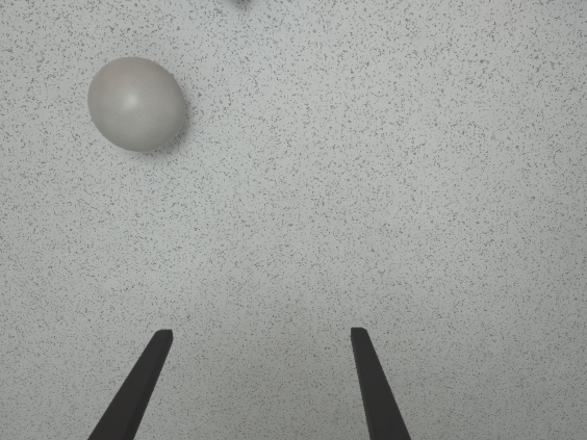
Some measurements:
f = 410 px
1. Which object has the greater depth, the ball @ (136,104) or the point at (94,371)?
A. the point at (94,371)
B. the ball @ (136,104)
A. the point at (94,371)
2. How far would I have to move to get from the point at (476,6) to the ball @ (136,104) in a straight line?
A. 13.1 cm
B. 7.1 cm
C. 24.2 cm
C. 24.2 cm
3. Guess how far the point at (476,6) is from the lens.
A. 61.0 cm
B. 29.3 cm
B. 29.3 cm
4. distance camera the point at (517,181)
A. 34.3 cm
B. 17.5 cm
A. 34.3 cm
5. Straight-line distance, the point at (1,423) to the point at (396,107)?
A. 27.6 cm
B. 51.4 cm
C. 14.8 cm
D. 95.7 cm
B. 51.4 cm
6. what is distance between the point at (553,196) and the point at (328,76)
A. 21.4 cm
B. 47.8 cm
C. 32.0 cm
A. 21.4 cm
